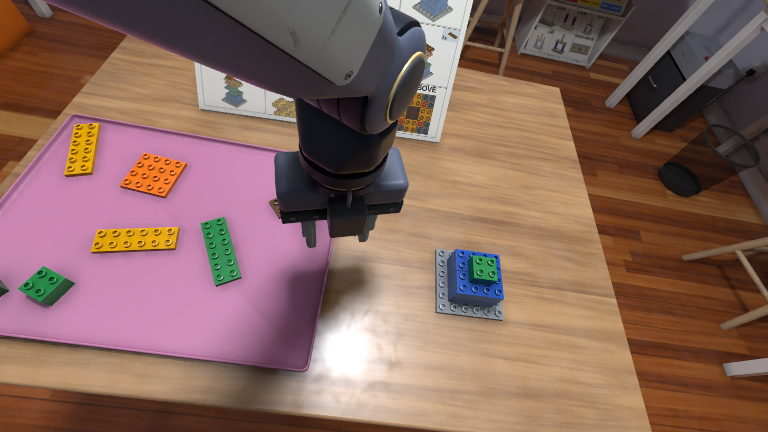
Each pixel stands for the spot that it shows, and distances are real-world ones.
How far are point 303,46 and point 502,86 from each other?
2.452 ft

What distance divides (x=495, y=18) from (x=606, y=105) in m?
0.898

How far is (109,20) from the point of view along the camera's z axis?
0.228ft

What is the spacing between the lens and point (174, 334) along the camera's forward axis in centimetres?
39.8

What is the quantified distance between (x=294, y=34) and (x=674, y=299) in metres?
1.878

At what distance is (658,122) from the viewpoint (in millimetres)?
1975

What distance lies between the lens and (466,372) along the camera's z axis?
43.3 cm

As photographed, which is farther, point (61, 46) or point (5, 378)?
point (61, 46)

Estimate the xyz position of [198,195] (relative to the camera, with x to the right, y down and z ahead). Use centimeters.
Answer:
(-27.0, -3.0, 49.4)

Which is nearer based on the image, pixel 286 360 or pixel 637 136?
pixel 286 360

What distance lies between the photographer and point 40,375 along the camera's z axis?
1.189 ft

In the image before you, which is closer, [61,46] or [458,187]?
[458,187]

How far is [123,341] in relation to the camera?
387 millimetres

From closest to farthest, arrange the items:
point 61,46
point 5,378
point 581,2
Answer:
1. point 5,378
2. point 61,46
3. point 581,2

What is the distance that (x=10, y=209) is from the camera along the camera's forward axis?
1.448ft

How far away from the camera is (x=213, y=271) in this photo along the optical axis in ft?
1.431

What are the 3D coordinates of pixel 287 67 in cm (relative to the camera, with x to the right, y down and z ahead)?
(-3.2, -4.9, 11.1)

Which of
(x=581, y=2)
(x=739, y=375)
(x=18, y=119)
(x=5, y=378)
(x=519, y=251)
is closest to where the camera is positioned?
(x=5, y=378)

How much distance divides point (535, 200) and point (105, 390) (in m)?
0.649

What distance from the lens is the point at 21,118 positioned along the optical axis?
137.5 cm

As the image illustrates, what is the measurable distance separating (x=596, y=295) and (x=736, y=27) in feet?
8.937

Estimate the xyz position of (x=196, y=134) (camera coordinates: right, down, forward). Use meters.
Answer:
(-0.306, -0.133, 0.553)

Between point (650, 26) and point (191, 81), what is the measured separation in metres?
2.793
